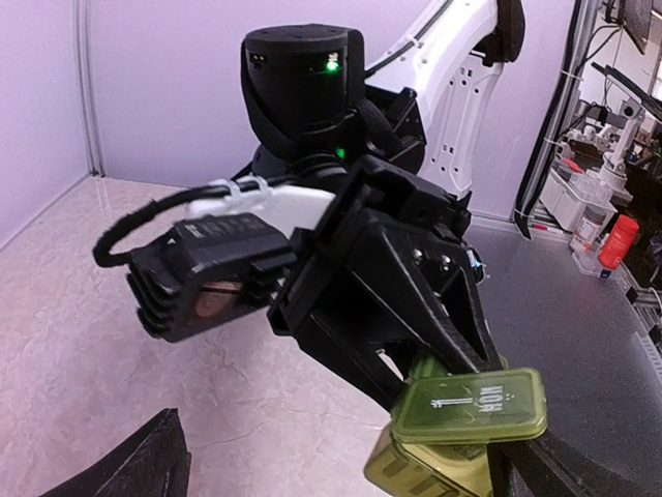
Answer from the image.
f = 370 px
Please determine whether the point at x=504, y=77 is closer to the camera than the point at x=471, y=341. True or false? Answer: false
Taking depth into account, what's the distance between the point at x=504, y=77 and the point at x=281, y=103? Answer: 60.5 centimetres
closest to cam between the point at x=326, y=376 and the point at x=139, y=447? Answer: the point at x=139, y=447
